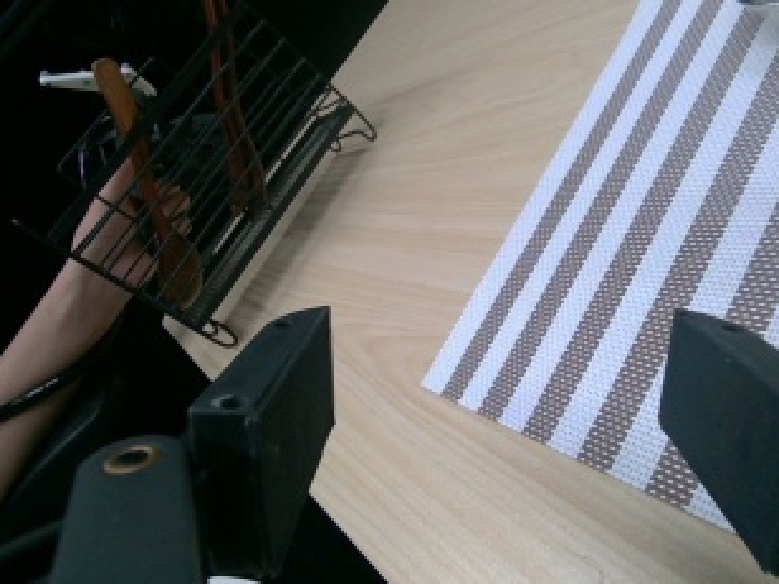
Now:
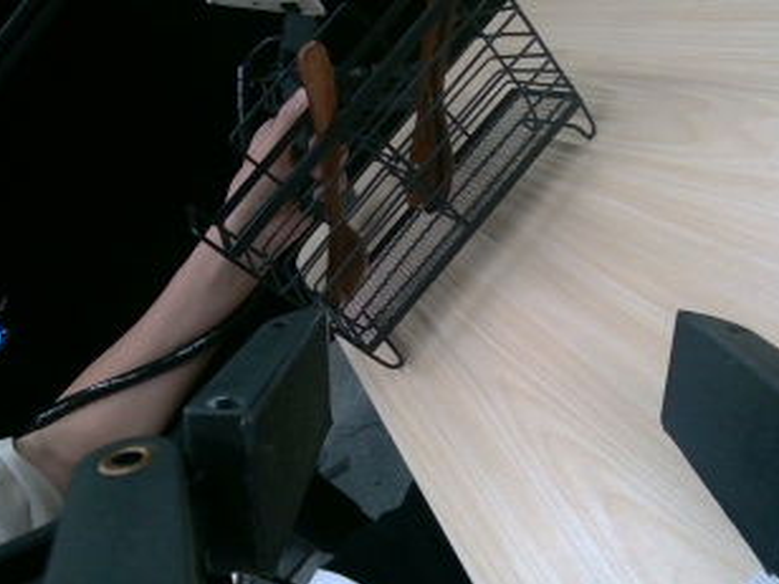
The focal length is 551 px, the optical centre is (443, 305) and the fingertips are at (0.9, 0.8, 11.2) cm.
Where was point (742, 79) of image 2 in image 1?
[460, 69]
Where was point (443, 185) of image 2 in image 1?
[253, 187]
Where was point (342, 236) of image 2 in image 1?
[174, 246]
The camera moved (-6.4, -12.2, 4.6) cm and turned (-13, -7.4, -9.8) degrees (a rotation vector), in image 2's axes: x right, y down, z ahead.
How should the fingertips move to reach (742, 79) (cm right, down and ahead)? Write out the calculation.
In image 1: (460, 69)
Lens distortion: small
Corrected for the turn = (460, 69) rotated by (13, 7.4, 9.8) degrees = (598, -90)
Shift in y = -90 − 79 = -169 px
Pixels from centre = -90 − 305 = -395 px
Depth = (focal length × move down − pixels from centre × move ahead) ÷ shift = (551 × (-12.2) − (-395) × 4.6) ÷ (-169) = (-6722.2 − (-1817)) ÷ (-169) = -4905.2 ÷ (-169) = 29.0 cm
Right of the camera ≈ 15.9 cm
Down from the camera ≈ -12.0 cm
From the fingertips = (right, down, depth) − fingertips = (15.9, -12.0, 29.0) − (0.9, 0.8, 11.2) = (15.0, -12.8, 17.8) cm
If I closed now, would that point be between the fingertips? no
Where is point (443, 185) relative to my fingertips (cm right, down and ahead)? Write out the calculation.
In image 1: (253, 187)
Lens distortion: small
Corrected for the turn = (253, 187) rotated by (13, 7.4, 9.8) degrees = (352, 27)
Shift in y = 27 − 185 = -158 px
Pixels from centre = 27 − 305 = -278 px
Depth = (focal length × move down − pixels from centre × move ahead) ÷ shift = (551 × (-12.2) − (-278) × 4.6) ÷ (-158) = (-6722.2 − (-1278.8)) ÷ (-158) = -5443.4 ÷ (-158) = 34.5 cm
Right of the camera = (x − centre x) × depth ÷ focal length = (443 − 443) × 34.5 ÷ 551 = 0.0 cm
Down from the camera = (y − centre y) × depth ÷ focal length = (185 − 305) × 34.5 ÷ 551 = -7.5 cm
From the fingertips = (right, down, depth) − fingertips = (0.0, -7.5, 34.5) − (0.9, 0.8, 11.2) = (-0.9, -8.3, 23.3) cm
If I closed now, would that point be between the fingertips? no
